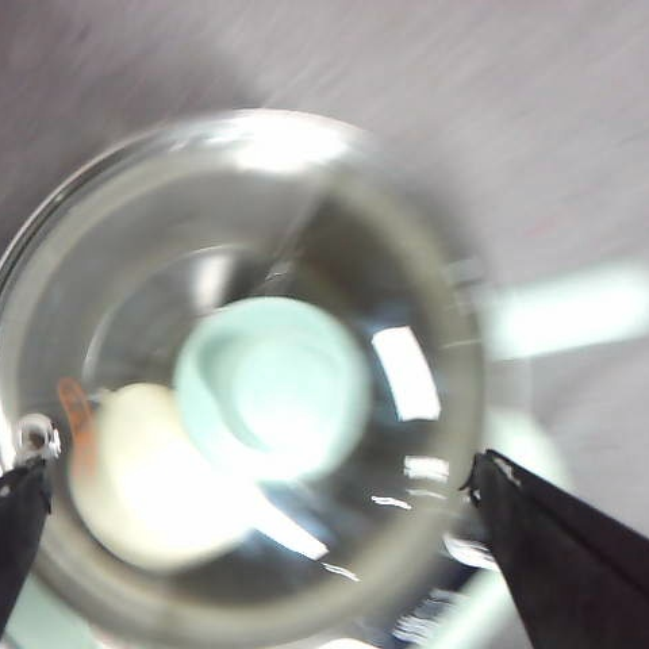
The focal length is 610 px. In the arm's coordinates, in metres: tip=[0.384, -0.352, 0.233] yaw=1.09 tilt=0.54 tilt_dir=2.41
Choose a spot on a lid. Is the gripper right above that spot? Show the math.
Lid: at (234, 318)
Going straight down, the gripper lands at: (250, 463)
Error right in the image ≈ -0.004 m
Error up in the image ≈ 0.036 m
Image right, in the arm's axes = (cos(yaw), sin(yaw)) = (cos(1.09), sin(1.09)) = (0.462, 0.887)
Image up, in the arm's axes = (-sin(yaw), cos(yaw)) = (-0.887, 0.462)
Move = error right × image right + error up × image up = -0.004 × (0.462, 0.887) + 0.036 × (-0.887, 0.462) = (-0.034, 0.013) m
New position = tip + move = (0.384, -0.352) + (-0.034, 0.013) = (0.350, -0.339) m
Distance to move = √((-0.034)² + 0.013²) = 0.036 m
Lined up (within 0.02 m)? 0.036 ≥ 0.02, so no
